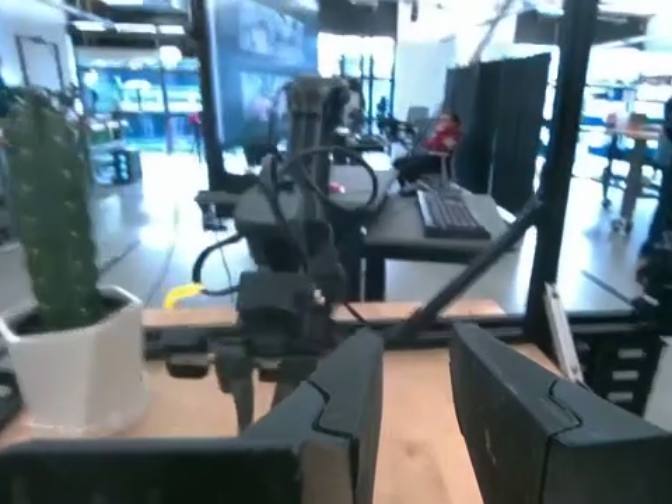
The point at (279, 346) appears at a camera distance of 0.40 meters.
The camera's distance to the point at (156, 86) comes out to 5.11 meters.
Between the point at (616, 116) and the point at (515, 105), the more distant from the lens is the point at (616, 116).
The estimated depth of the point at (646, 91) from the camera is 4.51 meters.
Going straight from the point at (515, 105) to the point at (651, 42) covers 1.91 meters.
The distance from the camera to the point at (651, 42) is 4.42 meters.
